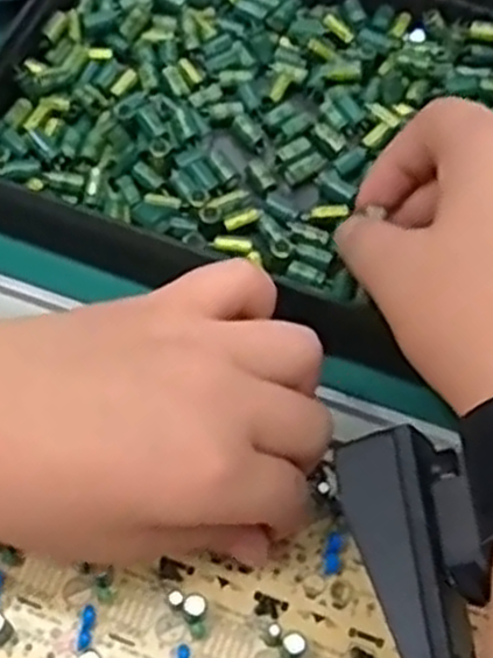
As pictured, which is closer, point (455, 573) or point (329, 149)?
point (455, 573)

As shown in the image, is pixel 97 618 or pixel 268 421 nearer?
pixel 268 421

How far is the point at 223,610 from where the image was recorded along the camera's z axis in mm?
303

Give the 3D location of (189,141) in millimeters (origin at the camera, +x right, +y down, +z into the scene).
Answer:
(-23, -74, 371)

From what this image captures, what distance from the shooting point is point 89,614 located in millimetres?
295

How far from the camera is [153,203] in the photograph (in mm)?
357

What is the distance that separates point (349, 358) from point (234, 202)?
0.258 feet

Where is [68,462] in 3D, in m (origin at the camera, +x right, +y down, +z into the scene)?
(-0.050, 0.038, 0.249)

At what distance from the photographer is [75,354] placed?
0.868ft

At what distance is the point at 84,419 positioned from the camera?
25.3cm

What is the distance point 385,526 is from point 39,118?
21.8 centimetres

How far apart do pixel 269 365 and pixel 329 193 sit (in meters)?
0.121

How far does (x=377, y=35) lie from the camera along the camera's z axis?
1.318 ft

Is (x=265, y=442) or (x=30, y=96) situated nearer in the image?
(x=265, y=442)

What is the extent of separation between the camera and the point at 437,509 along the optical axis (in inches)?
9.62

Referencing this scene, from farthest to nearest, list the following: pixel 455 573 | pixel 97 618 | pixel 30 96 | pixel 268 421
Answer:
1. pixel 30 96
2. pixel 97 618
3. pixel 268 421
4. pixel 455 573

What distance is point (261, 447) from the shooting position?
265mm

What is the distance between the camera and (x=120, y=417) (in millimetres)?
253

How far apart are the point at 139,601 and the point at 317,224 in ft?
0.523

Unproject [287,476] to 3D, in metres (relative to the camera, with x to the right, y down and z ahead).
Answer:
(0.012, 0.045, 0.272)

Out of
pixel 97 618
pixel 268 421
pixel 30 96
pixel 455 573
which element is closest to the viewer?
pixel 455 573

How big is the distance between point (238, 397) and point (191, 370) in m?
0.016

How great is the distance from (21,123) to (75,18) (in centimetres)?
5.9
